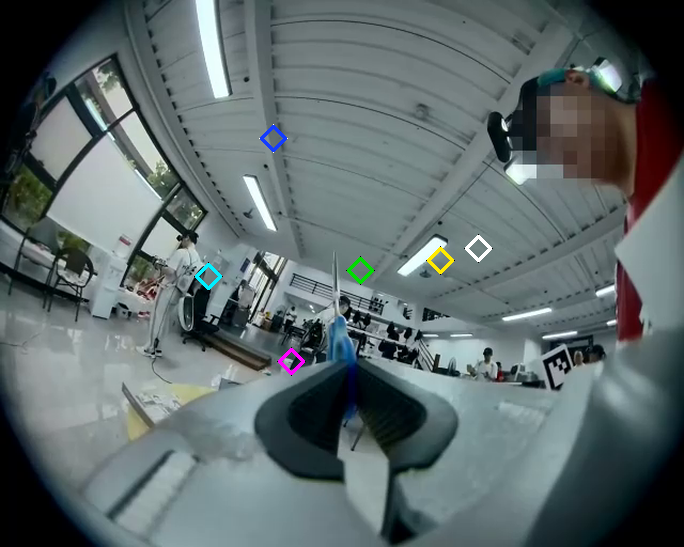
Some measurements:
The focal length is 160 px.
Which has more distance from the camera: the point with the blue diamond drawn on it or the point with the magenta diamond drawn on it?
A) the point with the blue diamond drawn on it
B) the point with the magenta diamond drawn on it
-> B) the point with the magenta diamond drawn on it
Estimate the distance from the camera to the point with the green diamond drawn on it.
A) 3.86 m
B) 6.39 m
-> A) 3.86 m
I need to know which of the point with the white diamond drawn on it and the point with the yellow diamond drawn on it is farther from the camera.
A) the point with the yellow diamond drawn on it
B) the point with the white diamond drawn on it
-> A) the point with the yellow diamond drawn on it
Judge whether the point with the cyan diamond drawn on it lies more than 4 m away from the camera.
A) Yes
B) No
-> B) No
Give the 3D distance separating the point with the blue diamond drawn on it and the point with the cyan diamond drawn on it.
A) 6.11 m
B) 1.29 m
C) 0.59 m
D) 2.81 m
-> D) 2.81 m
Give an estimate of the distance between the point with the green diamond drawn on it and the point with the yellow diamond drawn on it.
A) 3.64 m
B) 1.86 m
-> B) 1.86 m
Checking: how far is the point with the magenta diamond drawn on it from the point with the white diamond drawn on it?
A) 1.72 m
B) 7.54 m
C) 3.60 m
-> C) 3.60 m
